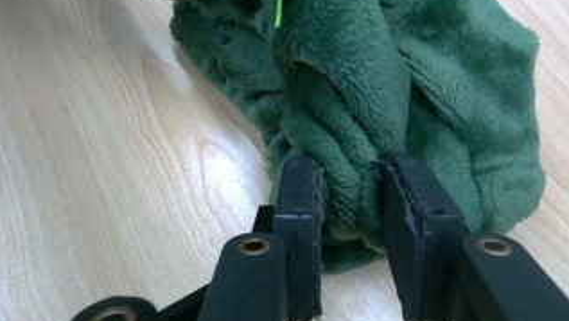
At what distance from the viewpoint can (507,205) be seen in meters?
0.109

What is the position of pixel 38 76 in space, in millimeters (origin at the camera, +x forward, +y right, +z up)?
(181, -107, 37)

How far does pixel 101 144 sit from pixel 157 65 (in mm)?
45

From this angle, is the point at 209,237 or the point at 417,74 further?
the point at 209,237

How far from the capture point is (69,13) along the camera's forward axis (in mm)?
197

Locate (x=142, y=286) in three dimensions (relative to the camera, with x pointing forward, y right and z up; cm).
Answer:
(14.5, -5.0, -4.5)

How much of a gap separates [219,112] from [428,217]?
124 mm

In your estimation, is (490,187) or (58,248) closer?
(490,187)

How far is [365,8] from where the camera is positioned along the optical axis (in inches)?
3.76

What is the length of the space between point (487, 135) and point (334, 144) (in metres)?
0.060

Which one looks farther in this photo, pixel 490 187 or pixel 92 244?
pixel 92 244

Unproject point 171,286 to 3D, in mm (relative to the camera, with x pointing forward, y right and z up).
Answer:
(145, -40, -45)

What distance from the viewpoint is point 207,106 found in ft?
0.585

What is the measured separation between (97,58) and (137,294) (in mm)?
109

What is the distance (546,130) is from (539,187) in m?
0.081

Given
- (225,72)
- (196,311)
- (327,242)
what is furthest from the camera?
(225,72)

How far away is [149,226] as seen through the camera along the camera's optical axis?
0.154 metres

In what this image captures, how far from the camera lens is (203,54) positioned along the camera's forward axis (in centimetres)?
17.8

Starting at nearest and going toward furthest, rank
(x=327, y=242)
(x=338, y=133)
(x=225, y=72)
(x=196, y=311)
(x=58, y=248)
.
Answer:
1. (x=196, y=311)
2. (x=338, y=133)
3. (x=327, y=242)
4. (x=58, y=248)
5. (x=225, y=72)

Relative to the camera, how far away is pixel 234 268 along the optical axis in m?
0.065

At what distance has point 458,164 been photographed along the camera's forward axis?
115 millimetres

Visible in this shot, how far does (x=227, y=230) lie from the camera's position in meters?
0.154

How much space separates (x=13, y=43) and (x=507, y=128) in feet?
0.692
